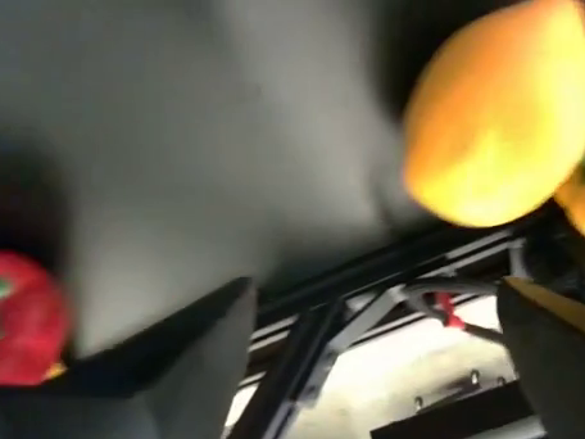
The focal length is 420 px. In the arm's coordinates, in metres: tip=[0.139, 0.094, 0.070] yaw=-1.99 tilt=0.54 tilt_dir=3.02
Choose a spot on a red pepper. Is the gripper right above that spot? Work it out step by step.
Red pepper: pixel (3, 307)
Spot straight below the gripper: (339, 116)
Offset right in the image: about -0.138 m
Offset up in the image: about -0.047 m
Image right, in the arm's axes = (cos(yaw), sin(yaw)) = (cos(-1.99), sin(-1.99)) = (-0.407, -0.913)
Image up, in the arm's axes = (-sin(yaw), cos(yaw)) = (0.913, -0.407)
Move = offset right * image right + offset up * image up = -0.138 * (-0.407, -0.913) + (-0.047) * (0.913, -0.407) = (0.013, 0.145) m
New position = tip + move = (0.139, 0.094) + (0.013, 0.145) = (0.152, 0.239) m
Length of the move = sqrt(0.013^2 + 0.145^2) = 0.146 m
Lined up (within 0.02 m)? 0.146 >= 0.02, so no
